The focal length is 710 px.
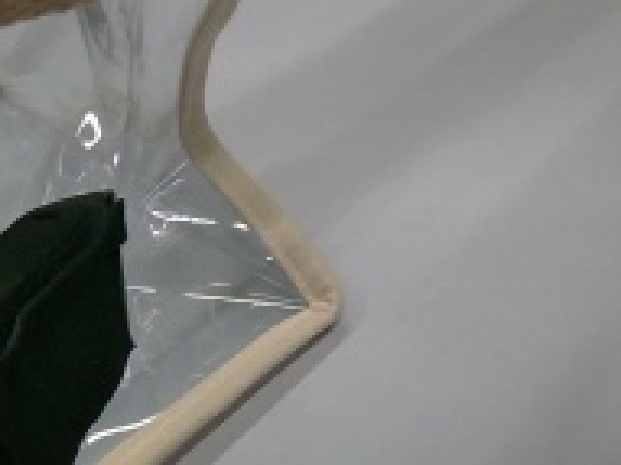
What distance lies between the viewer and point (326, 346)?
0.199m

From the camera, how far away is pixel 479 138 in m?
0.267

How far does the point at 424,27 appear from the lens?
13.67 inches

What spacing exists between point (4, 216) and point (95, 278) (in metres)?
0.202

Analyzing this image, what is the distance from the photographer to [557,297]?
20.1 centimetres

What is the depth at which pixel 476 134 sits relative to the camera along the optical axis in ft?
0.885

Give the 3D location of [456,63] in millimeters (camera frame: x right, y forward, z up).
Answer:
(66, 315, 76)

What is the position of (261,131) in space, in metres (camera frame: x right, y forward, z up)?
(-0.020, 0.293, 0.041)

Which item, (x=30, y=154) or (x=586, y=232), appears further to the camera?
(x=30, y=154)

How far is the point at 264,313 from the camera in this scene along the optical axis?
0.212 meters

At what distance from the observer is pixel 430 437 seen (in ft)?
0.565

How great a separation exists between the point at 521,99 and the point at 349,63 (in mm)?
84

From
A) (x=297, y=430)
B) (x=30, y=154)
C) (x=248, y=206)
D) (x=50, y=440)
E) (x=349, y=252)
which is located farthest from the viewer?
(x=30, y=154)

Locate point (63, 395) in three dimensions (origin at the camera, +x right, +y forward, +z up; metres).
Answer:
(-0.029, 0.083, -0.019)

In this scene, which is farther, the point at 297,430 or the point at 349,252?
the point at 349,252

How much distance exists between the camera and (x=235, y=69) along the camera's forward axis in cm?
33.9

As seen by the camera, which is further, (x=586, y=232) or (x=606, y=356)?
(x=586, y=232)

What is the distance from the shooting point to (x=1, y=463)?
0.073 metres

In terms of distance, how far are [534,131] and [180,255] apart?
140mm

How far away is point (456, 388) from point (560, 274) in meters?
0.052

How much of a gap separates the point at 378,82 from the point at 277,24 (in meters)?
0.088

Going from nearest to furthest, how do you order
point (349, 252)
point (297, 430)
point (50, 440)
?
point (50, 440)
point (297, 430)
point (349, 252)

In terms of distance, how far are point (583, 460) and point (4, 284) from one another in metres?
0.136
